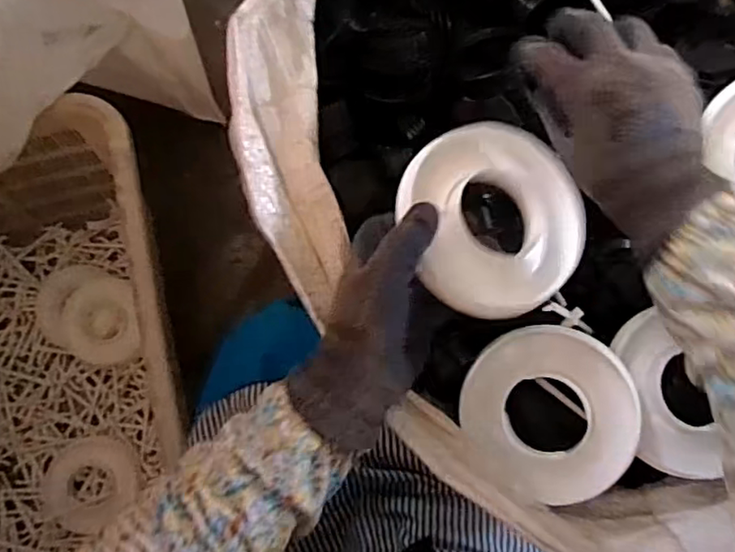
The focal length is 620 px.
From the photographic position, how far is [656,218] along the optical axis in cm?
34.9

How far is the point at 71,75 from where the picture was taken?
807 millimetres

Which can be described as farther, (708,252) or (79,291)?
(79,291)

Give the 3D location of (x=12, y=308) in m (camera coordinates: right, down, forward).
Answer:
(-0.543, 0.050, 0.956)

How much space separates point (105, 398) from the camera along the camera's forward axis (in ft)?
3.048

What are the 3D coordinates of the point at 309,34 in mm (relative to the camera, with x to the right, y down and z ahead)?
(-43, -177, 459)

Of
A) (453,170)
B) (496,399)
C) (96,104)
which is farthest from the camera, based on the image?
(96,104)

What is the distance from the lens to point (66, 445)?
91.2cm

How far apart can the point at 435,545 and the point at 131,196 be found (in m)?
0.515

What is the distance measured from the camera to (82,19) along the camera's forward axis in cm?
79.6

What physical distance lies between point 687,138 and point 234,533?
34.4 cm

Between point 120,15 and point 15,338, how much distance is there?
50.1 centimetres

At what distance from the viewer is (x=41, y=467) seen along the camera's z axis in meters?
0.900

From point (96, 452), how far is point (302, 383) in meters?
0.678

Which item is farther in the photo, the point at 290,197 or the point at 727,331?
the point at 290,197

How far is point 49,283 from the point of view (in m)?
0.967

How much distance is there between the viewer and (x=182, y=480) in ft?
1.218

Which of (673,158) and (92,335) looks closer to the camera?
(673,158)

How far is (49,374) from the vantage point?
36.99 inches

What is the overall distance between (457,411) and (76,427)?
66.6cm

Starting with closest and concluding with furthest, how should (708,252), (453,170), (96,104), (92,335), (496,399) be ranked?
(708,252), (453,170), (496,399), (96,104), (92,335)

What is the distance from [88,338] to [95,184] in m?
0.234

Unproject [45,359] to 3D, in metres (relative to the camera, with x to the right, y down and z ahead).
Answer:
(-0.486, 0.126, 0.944)
